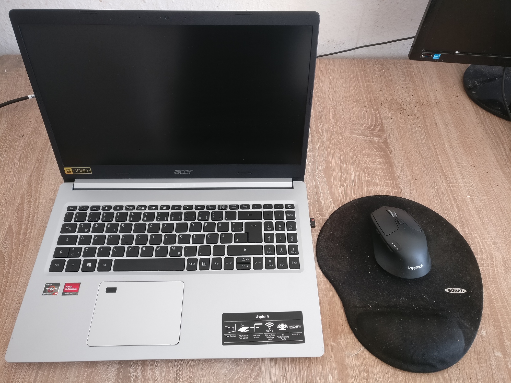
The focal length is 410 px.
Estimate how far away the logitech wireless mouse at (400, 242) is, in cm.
55.7
